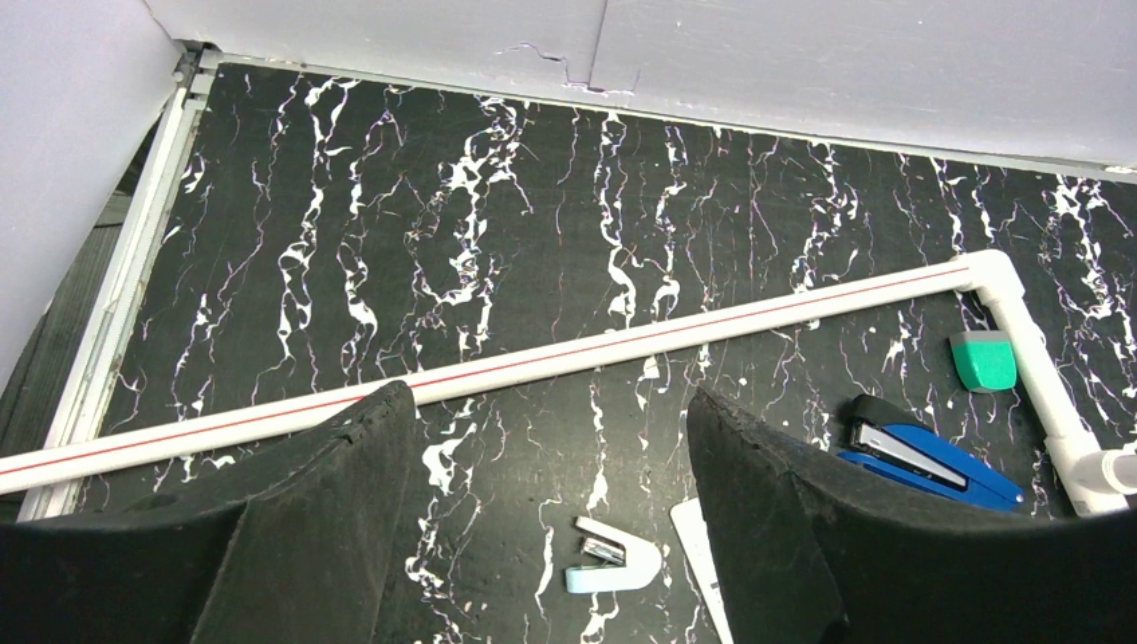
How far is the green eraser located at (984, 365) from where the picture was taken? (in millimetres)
494
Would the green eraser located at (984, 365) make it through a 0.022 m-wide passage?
No.
